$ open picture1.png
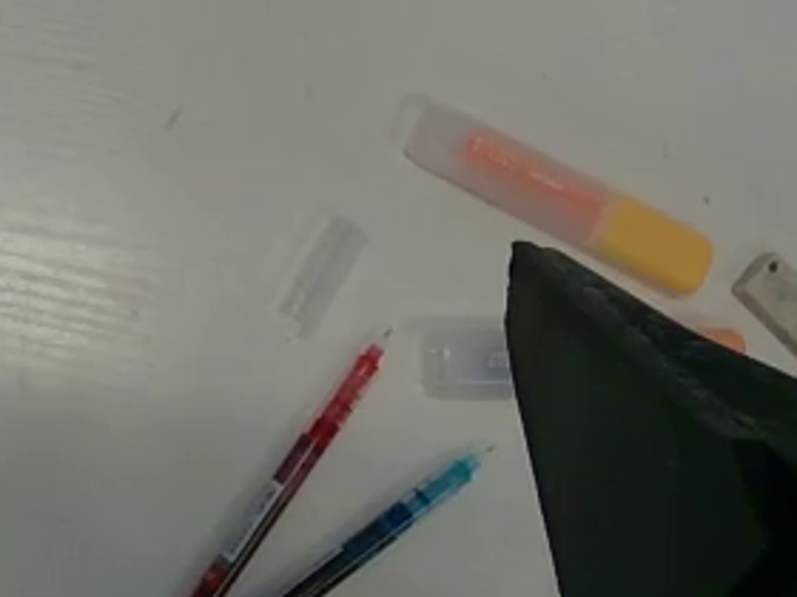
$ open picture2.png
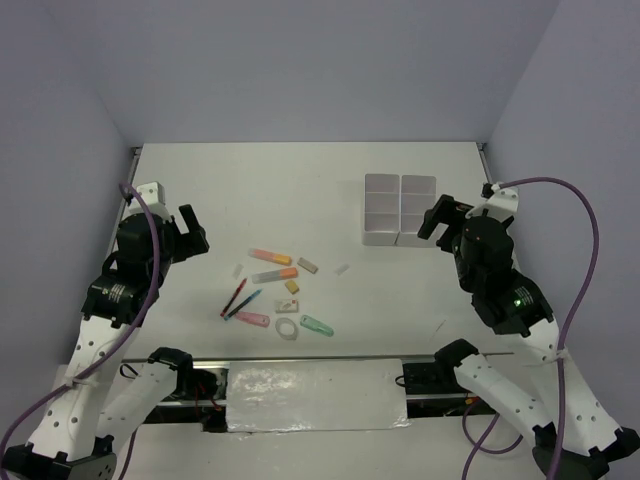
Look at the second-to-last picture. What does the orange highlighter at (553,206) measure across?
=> That'd be about 0.025 metres.
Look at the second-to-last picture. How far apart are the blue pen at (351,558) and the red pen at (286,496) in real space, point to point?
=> They're about 0.030 metres apart.
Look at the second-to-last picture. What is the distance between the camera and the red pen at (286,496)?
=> Somewhere near 0.374 metres.
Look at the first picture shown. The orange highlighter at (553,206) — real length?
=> About 0.120 metres.
